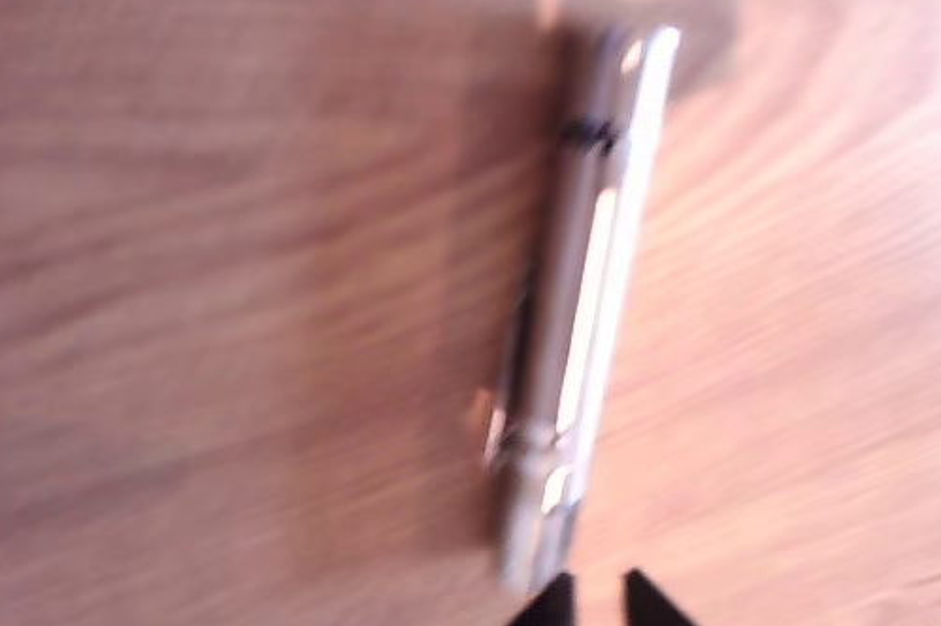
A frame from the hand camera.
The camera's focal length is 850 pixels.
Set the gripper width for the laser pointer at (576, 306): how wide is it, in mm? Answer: 20 mm
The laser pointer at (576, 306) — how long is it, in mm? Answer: 118 mm
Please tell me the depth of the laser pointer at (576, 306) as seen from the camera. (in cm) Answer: 16.2 cm
